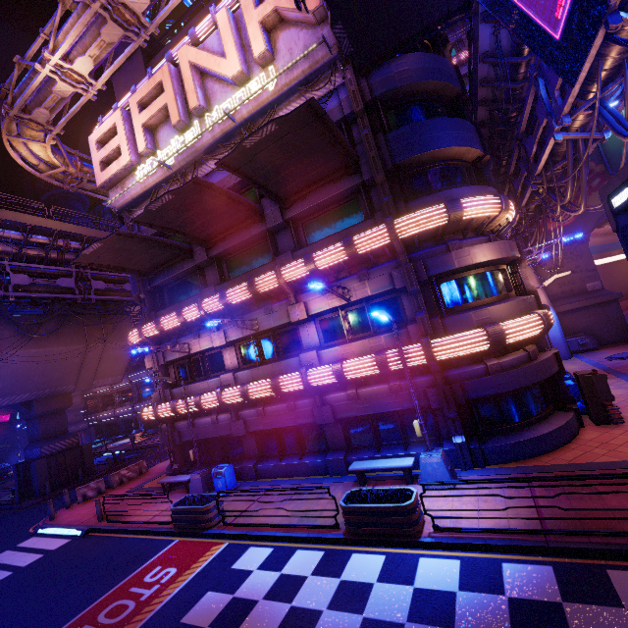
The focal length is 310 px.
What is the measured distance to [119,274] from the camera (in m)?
27.7

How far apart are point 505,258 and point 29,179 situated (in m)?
80.7

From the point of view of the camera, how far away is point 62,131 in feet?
68.7

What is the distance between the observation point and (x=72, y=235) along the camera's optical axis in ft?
78.3

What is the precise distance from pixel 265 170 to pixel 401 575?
13.3 meters

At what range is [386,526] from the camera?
8609 millimetres

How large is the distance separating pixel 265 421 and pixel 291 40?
17.0m

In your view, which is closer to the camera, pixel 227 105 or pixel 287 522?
pixel 287 522

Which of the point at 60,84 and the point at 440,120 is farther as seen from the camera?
the point at 60,84

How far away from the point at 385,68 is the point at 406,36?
4.24 ft

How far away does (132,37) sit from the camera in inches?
653

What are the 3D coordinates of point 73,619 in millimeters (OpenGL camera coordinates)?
(-6797, -8624, -8859)

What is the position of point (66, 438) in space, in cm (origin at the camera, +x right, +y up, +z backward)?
(-2110, -1057, -2673)

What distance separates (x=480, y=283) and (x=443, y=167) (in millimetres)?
5020

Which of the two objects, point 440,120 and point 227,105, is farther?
point 227,105

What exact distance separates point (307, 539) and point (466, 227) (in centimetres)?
1208

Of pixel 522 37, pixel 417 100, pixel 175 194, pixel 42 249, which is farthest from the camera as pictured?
pixel 42 249

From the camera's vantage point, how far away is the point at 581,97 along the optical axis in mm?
10094

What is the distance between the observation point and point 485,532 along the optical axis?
7777 mm

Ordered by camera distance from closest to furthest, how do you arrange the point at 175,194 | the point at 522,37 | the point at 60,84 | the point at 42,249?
1. the point at 522,37
2. the point at 175,194
3. the point at 60,84
4. the point at 42,249

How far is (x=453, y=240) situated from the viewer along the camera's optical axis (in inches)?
468

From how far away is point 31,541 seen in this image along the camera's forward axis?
1576 cm

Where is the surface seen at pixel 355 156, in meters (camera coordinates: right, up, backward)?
(1.68, 6.36, -12.67)
